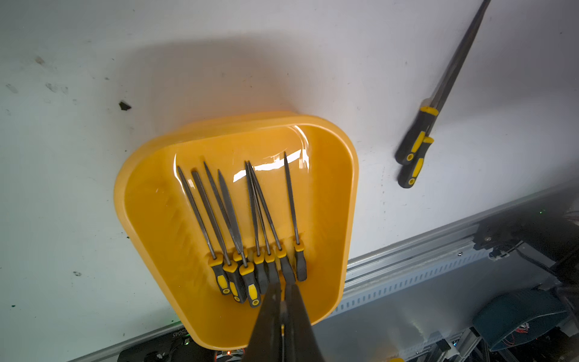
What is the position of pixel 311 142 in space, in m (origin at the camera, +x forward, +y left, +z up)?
(0.203, -0.026, 0.034)

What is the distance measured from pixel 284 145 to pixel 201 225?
0.120m

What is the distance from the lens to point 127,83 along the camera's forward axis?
0.151 m

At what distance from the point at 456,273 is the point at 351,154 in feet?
1.538

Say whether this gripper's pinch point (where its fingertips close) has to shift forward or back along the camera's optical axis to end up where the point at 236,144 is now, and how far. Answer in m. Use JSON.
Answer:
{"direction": "forward", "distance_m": 0.094}

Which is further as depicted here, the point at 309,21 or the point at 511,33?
the point at 511,33

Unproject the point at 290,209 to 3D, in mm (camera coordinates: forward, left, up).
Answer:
(239, -6, -34)

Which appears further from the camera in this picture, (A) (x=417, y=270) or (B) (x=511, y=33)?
(A) (x=417, y=270)

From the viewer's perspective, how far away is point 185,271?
0.196 m

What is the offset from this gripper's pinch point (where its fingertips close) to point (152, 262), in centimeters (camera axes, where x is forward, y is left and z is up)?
(5.5, 9.9, -0.8)

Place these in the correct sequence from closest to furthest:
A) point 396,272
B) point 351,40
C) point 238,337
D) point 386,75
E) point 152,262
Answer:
point 152,262, point 351,40, point 386,75, point 238,337, point 396,272

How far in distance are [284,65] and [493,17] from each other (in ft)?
0.676

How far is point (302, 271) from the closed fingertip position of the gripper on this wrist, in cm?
18.7

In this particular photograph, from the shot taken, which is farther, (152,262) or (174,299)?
(174,299)

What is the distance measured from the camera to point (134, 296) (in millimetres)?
251

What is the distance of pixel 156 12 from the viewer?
0.448ft

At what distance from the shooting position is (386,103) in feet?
0.681

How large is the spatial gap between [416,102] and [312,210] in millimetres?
156

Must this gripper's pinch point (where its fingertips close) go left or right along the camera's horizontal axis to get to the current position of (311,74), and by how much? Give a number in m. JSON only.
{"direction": "right", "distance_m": 0.023}

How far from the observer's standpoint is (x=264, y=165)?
0.205 m

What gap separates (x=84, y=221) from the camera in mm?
192

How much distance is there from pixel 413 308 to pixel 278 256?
41.5 cm

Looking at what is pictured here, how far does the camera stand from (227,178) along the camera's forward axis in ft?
0.665

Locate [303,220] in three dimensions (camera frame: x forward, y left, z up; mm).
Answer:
(250, -21, -48)

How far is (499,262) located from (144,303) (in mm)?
691

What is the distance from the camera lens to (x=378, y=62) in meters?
0.187

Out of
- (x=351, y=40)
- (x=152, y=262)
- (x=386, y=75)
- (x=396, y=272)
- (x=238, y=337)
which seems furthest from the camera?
(x=396, y=272)
